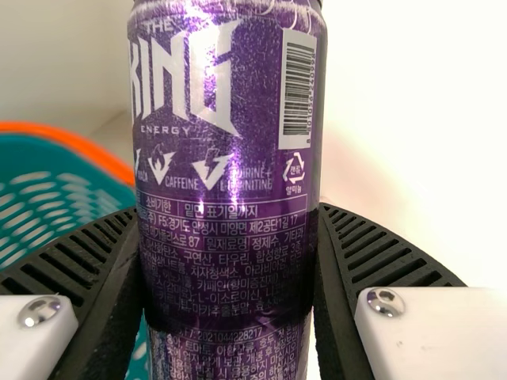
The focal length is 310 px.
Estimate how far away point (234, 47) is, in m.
0.071
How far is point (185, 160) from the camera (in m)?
0.077
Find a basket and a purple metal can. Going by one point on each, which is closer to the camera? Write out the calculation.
Basket: at (62, 182), depth ~ 28.5 cm
Purple metal can: at (227, 73), depth ~ 7.2 cm
Comparison: 7.2 < 28.5
Closer to the camera: purple metal can
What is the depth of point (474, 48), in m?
0.181
